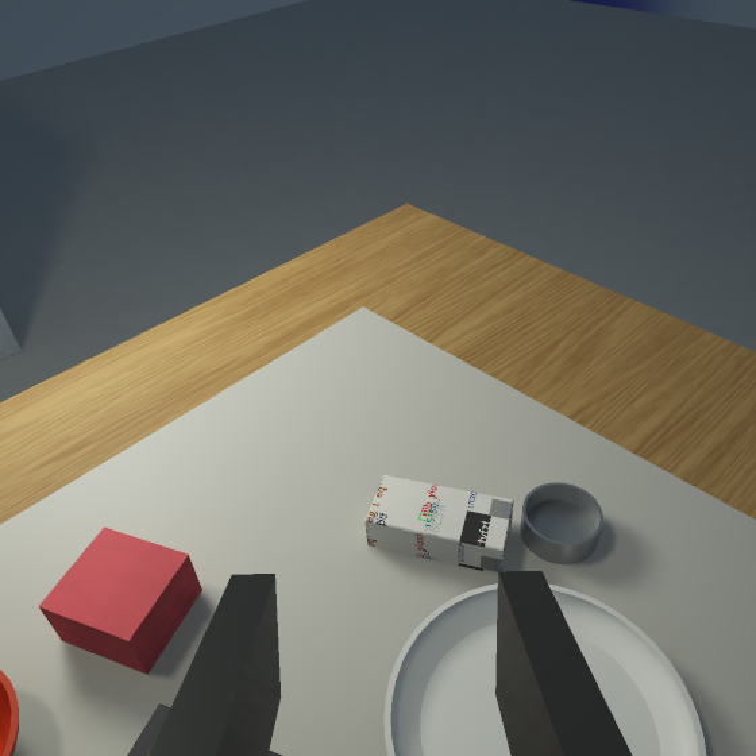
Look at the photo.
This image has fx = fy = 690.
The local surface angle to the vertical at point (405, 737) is 60 degrees.
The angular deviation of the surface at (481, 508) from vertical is 90 degrees.
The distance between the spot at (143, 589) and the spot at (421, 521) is 0.146 meters.
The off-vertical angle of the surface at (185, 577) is 0 degrees.
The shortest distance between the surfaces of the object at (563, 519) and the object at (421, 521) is 0.005 meters.
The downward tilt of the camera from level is 40 degrees.
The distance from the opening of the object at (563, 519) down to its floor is 0.013 meters.
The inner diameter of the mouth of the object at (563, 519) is 0.040 meters.
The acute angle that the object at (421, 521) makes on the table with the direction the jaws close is 17 degrees.
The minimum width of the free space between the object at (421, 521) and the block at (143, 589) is 0.094 meters.
